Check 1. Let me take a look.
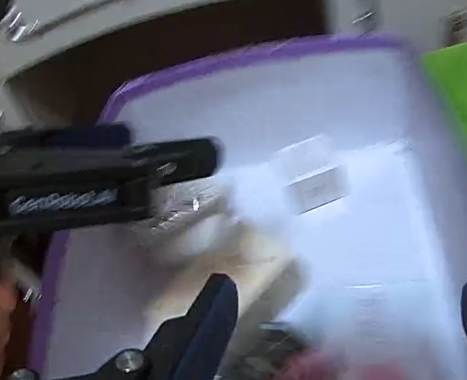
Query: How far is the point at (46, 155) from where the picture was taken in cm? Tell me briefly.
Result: About 12.8 centimetres.
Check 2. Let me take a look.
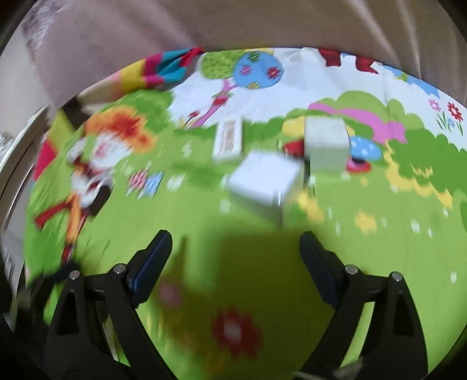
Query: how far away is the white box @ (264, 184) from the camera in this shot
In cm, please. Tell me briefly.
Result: Approximately 11.4 centimetres.
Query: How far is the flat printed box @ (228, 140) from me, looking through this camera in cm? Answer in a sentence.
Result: It's about 18.5 centimetres away.
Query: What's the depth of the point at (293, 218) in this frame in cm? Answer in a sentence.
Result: I'd say 13.1 centimetres.
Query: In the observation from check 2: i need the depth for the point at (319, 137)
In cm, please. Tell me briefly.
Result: Around 13.1 centimetres.
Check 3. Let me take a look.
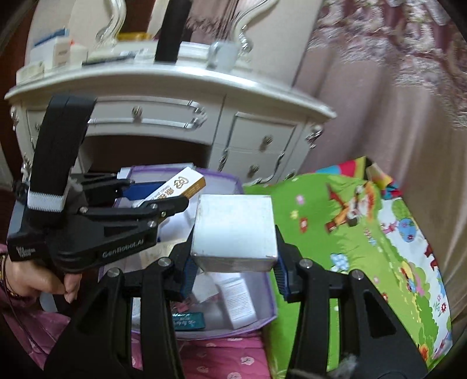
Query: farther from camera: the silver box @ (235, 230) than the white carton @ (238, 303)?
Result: No.
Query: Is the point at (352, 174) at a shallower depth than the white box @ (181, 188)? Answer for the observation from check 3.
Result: No.
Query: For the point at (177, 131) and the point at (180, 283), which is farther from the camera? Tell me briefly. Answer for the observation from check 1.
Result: the point at (177, 131)
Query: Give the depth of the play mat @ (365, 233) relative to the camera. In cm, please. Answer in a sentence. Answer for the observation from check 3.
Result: The depth is 37.7 centimetres.
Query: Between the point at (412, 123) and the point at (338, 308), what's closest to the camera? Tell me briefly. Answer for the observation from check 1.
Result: Going with the point at (338, 308).
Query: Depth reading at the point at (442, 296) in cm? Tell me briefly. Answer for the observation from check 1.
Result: 24.9 centimetres, roughly.
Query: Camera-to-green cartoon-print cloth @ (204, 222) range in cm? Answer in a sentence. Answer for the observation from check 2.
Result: That's 14.7 centimetres.
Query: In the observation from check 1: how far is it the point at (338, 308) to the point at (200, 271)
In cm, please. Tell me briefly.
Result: Around 9.3 centimetres, point to point.
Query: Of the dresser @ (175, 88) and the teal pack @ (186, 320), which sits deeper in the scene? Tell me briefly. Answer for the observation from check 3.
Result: The dresser, by depth.
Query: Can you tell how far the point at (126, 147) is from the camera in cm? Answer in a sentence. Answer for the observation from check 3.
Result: It's 55.6 centimetres away.
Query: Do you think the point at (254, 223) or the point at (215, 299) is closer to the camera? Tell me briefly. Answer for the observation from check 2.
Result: Going with the point at (215, 299).
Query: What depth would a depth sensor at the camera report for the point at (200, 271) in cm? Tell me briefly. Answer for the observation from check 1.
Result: Around 26.8 centimetres.
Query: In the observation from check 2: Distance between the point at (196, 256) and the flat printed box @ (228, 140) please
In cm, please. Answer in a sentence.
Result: I get 11.8 centimetres.
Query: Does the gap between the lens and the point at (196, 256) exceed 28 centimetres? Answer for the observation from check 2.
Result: No.
